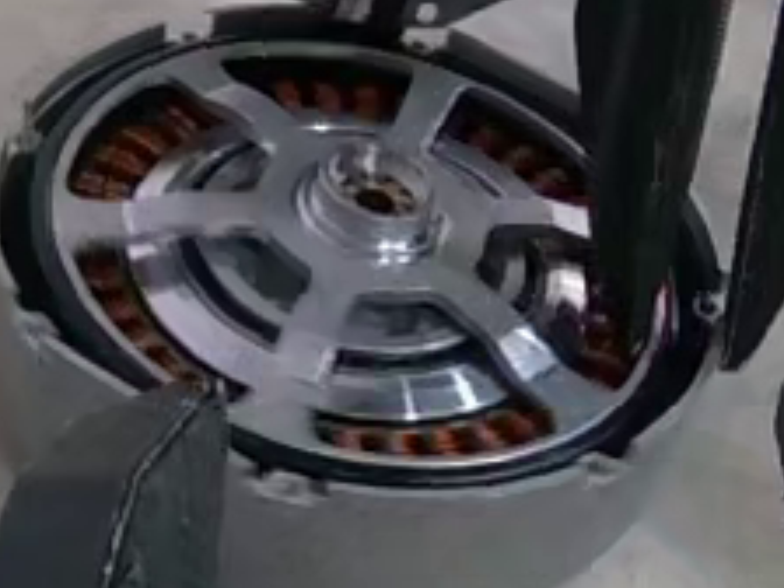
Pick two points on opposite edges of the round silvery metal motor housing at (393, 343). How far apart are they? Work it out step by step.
Physical size ≈ 9.5 cm
Edge pixels: (59, 84), (629, 526)
Apparent size = √((629 − 59)² + (526 − 84)²) = 721 px
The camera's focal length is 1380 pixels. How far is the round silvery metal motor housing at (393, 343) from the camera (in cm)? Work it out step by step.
Distance = focal length × physical size / apparent size = 1380 × 9.5 / 721 = 18.2 cm
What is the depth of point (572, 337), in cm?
17.0
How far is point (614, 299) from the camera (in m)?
0.171
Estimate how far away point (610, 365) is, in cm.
16.8
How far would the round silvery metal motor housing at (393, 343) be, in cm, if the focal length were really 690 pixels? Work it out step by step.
Distance = focal length × physical size / apparent size = 690 × 9.5 / 721 = 9.1 cm
